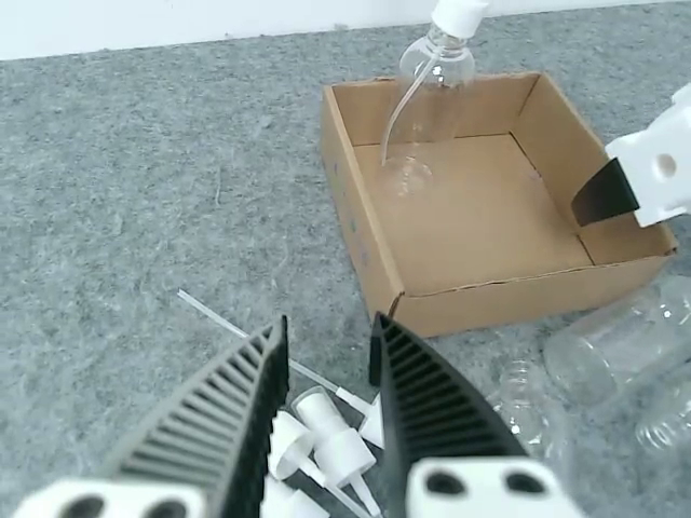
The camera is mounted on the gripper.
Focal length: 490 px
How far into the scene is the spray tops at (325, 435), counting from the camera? roughly 25.3 cm
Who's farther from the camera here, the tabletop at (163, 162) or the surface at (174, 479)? the tabletop at (163, 162)
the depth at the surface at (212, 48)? roughly 46.1 cm
